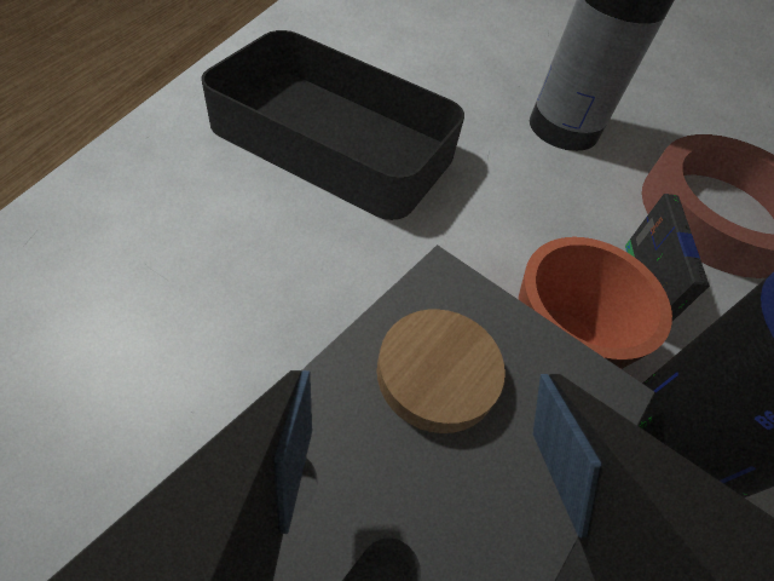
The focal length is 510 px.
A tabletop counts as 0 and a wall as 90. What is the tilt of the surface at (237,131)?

90 deg

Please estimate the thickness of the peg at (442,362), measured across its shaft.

4.2 centimeters

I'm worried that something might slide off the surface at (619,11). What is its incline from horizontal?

90 deg

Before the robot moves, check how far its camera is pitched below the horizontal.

53 deg

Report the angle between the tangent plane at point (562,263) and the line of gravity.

9 deg

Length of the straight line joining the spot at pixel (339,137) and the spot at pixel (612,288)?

18.9 centimeters

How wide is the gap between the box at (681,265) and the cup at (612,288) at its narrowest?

1.9 centimeters

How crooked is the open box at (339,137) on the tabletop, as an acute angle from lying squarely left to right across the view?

30 deg

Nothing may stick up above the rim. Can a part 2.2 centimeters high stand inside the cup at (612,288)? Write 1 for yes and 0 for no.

1

